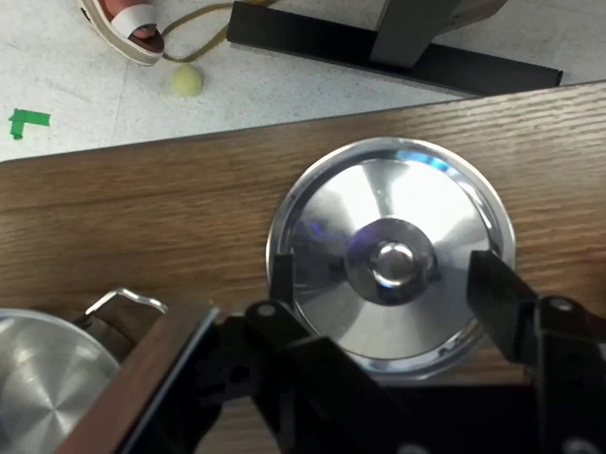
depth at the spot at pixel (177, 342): 0.107 meters.
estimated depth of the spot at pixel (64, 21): 0.894 meters.
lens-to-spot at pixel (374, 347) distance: 0.189 meters.
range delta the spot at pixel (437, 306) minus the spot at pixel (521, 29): -0.711 meters.
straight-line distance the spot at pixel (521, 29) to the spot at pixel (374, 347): 0.922 meters.
